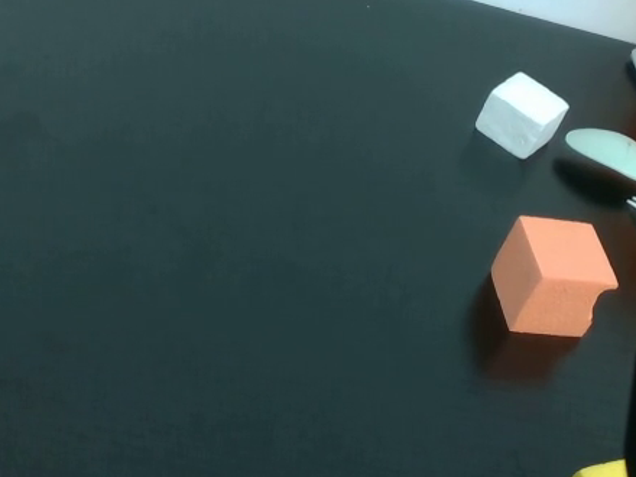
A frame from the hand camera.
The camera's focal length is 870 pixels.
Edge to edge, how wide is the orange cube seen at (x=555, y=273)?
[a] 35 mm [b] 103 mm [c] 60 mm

[c]

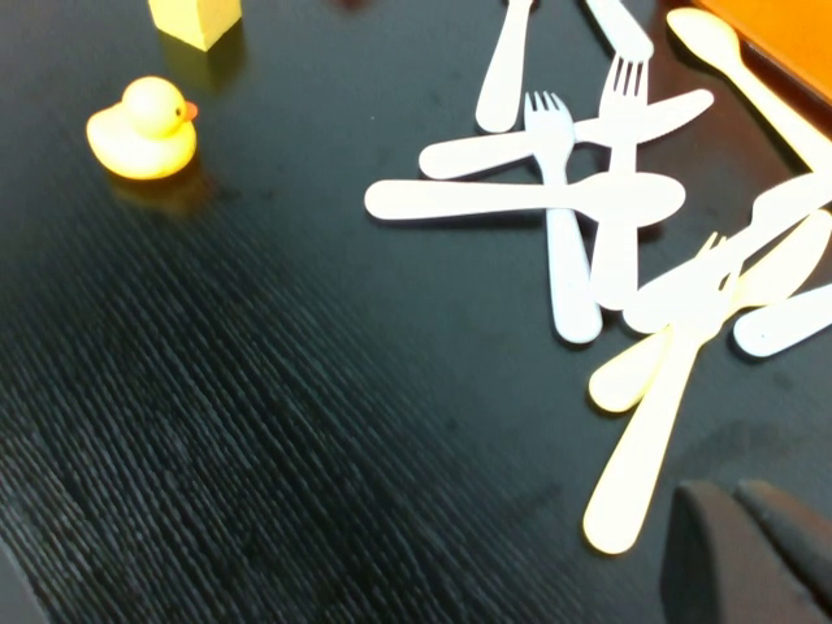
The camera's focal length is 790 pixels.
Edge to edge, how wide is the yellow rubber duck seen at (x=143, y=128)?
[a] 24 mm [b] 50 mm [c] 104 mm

[b]

